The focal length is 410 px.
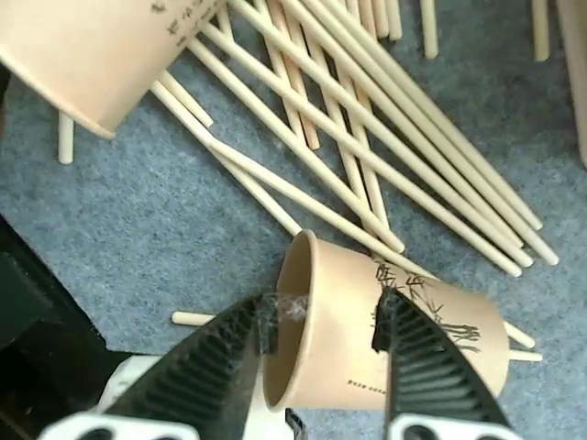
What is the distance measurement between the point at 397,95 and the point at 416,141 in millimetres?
22

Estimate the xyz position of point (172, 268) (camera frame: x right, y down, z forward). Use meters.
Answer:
(-0.064, 0.023, 0.201)

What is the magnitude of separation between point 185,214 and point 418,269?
0.12 metres

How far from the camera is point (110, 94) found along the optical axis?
0.410 feet

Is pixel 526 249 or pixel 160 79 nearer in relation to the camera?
pixel 160 79

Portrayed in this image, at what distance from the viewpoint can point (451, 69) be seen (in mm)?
187

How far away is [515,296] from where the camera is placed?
0.701 ft

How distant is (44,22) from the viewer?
0.351ft

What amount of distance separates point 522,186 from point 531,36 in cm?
6.8

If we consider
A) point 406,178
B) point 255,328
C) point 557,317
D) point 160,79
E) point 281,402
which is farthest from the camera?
point 557,317

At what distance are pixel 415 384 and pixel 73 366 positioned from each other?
0.610 ft

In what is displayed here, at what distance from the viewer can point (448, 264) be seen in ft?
0.68

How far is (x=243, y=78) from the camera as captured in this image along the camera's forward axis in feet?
0.60

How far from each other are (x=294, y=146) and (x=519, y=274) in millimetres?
128

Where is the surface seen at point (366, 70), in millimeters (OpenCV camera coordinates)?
(27, -65, 181)

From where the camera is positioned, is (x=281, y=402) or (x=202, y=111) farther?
(x=202, y=111)

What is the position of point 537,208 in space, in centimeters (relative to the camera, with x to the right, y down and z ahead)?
(11.5, -0.6, 20.4)

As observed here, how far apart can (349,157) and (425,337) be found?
0.347 feet

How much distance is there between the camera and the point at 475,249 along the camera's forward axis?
0.21 m

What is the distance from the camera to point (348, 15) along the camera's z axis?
17.5 centimetres

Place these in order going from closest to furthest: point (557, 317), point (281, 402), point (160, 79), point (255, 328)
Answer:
point (255, 328) < point (281, 402) < point (160, 79) < point (557, 317)

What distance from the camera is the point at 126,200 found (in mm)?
193

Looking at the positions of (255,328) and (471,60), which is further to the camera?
(471,60)
